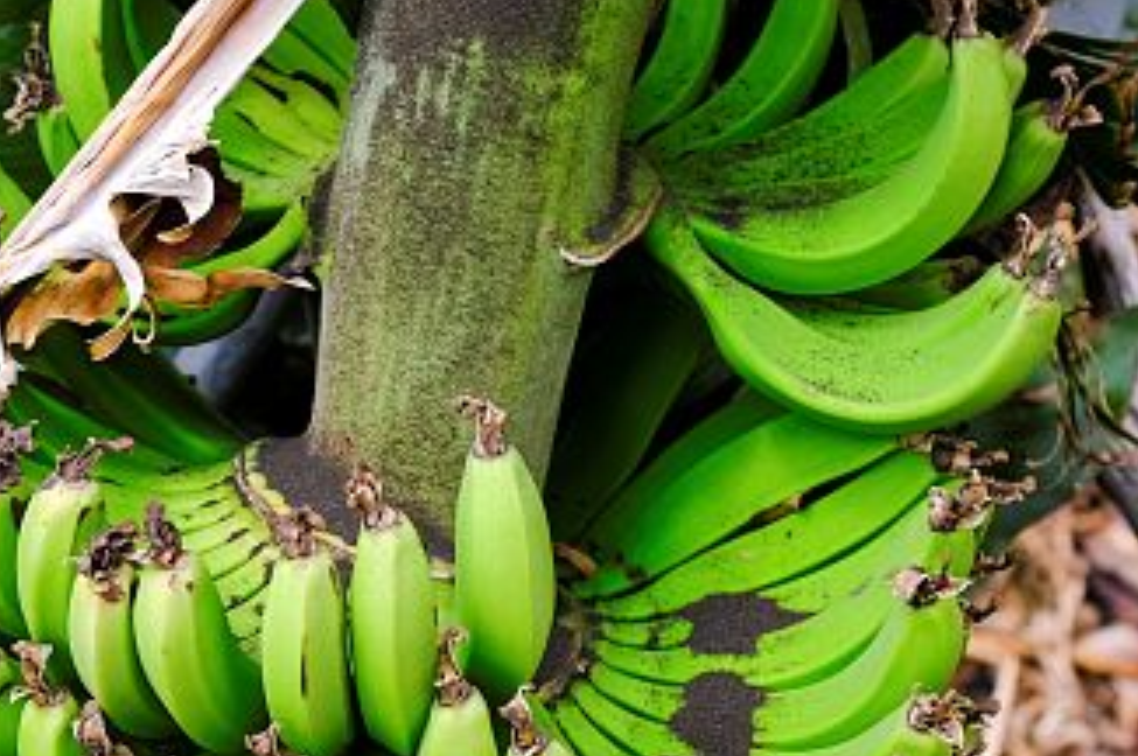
- the green banana @ x=880, y=341 camera depth: 1.020 meters
- pixel x=765, y=211 camera distance: 1.040 meters
- line length the green banana @ x=880, y=341 to the unripe banana @ x=502, y=558: 0.163 meters
- sensor-to-unripe banana @ x=502, y=558 distance: 0.981 meters
- pixel x=379, y=299 z-depth: 1.030 meters
